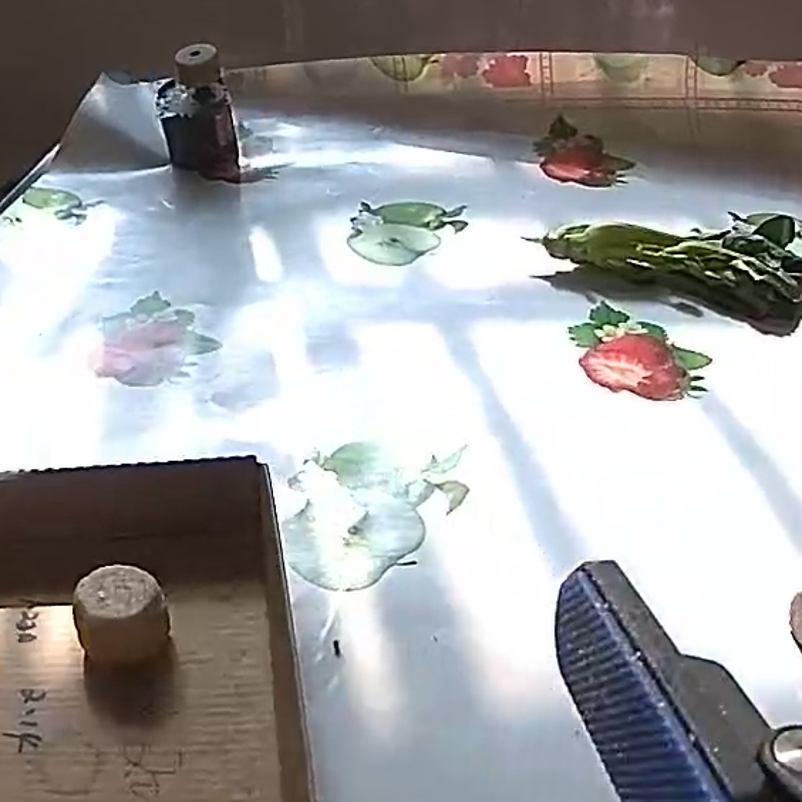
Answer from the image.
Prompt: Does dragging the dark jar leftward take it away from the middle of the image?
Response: Yes

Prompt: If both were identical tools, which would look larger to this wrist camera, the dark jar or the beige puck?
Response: The beige puck

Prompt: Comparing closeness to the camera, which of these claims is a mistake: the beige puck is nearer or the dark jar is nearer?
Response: The dark jar is nearer

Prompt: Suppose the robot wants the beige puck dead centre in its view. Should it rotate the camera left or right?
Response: Left

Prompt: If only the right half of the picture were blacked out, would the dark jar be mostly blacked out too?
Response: No

